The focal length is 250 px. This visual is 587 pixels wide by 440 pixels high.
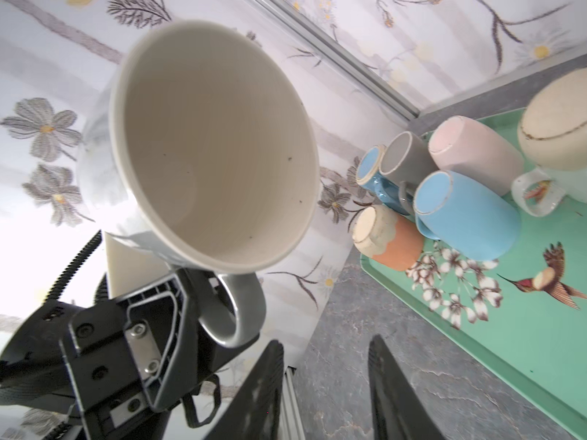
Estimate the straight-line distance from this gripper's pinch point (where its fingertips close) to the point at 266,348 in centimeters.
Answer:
2.1

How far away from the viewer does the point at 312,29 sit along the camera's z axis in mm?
564

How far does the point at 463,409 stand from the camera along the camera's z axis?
25.8cm

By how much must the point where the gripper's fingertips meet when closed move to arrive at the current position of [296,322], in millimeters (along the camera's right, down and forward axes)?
(3, 209, 587)

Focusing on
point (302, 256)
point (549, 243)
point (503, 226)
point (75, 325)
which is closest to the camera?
point (75, 325)

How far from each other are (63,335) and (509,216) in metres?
0.407

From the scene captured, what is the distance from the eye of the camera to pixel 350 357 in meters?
0.469

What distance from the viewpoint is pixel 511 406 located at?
22.0cm

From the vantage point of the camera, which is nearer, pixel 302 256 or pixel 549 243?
pixel 549 243

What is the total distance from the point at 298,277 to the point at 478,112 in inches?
20.57

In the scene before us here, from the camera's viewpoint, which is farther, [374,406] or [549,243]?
[549,243]

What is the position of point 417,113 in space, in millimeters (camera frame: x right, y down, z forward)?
(338, -271, 629)

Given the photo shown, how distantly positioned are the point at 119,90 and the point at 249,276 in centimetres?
7.2

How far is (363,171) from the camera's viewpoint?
461mm

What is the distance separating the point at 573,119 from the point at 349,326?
45.2cm

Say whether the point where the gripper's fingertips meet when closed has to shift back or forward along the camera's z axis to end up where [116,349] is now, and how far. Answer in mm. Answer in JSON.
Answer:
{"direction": "forward", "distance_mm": 64}

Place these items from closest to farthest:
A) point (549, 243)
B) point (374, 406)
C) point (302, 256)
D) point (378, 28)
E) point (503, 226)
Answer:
point (374, 406) → point (549, 243) → point (503, 226) → point (378, 28) → point (302, 256)

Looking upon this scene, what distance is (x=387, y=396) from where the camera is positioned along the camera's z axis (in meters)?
0.075

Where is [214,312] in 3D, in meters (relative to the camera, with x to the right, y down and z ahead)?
(-0.036, 0.041, 0.125)

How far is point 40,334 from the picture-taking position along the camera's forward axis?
20.7 centimetres

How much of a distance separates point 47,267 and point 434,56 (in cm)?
87.2

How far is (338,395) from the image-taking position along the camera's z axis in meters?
0.461

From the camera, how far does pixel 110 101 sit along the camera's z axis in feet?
0.223

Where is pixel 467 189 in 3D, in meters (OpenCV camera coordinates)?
(0.197, -0.033, 0.258)

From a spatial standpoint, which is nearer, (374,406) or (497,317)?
(374,406)

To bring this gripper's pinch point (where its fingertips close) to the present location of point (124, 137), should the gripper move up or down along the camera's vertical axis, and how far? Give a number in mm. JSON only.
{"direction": "up", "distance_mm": 67}

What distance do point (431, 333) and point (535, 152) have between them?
0.244 meters
